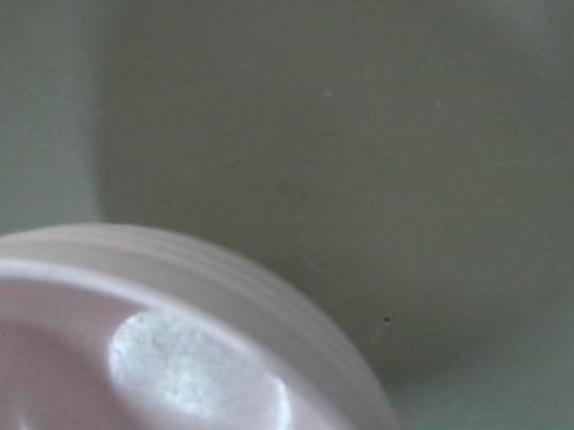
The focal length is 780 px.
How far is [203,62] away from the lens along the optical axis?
16.2 centimetres

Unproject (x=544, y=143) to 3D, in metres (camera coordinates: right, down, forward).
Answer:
(0.049, -0.014, 0.146)

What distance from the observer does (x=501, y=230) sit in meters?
0.158

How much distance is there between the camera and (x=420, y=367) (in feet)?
0.600

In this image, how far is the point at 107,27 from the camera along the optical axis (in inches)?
6.53

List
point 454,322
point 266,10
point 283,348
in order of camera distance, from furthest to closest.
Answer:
point 454,322
point 266,10
point 283,348

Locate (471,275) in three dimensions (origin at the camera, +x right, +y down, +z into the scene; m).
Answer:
(0.040, 0.013, 0.166)

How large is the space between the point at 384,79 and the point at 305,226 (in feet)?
0.131

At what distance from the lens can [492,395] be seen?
0.591 ft

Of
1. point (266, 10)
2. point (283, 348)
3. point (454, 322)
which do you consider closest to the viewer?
point (283, 348)

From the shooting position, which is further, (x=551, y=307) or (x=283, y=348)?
(x=551, y=307)

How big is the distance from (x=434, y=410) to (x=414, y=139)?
0.072 m

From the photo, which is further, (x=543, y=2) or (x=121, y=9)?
(x=121, y=9)

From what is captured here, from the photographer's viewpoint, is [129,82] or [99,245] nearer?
[99,245]

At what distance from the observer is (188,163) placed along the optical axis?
17.6 cm

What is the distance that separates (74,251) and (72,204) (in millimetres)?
65

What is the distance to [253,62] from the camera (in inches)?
6.24

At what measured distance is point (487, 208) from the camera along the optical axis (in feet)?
0.515

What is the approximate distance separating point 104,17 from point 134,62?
1.1 cm

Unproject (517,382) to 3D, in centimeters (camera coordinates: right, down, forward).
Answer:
(5.3, 3.9, 17.6)

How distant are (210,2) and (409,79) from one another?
0.139 feet

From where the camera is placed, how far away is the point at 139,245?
13.8 cm

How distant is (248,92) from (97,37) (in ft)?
0.113
